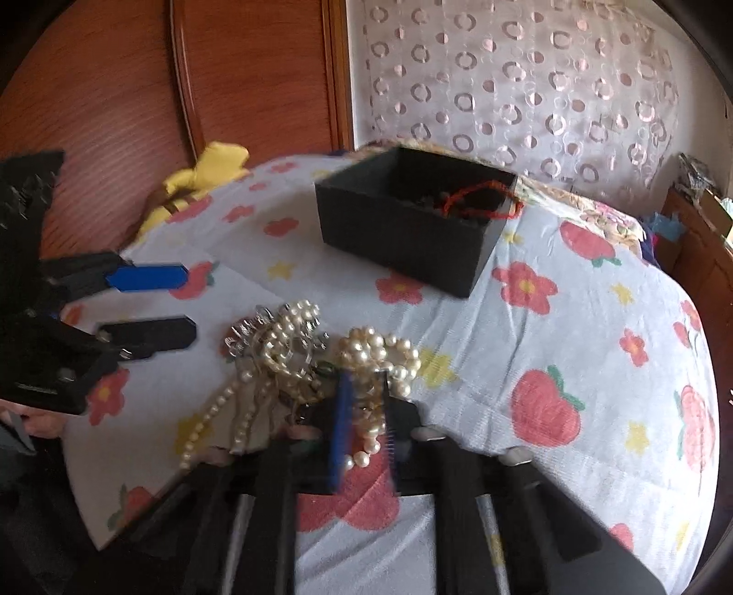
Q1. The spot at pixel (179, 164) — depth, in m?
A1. 0.656 metres.

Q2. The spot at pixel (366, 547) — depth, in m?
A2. 0.089 metres.

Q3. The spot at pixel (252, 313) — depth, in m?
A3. 0.184 metres.

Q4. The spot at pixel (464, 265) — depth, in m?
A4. 0.164 metres.

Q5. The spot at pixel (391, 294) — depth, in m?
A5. 0.190 metres.

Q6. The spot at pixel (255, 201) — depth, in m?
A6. 0.314 metres.

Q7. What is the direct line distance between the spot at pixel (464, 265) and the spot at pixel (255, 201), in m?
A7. 0.269 metres.

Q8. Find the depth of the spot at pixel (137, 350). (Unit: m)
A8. 0.096 metres.

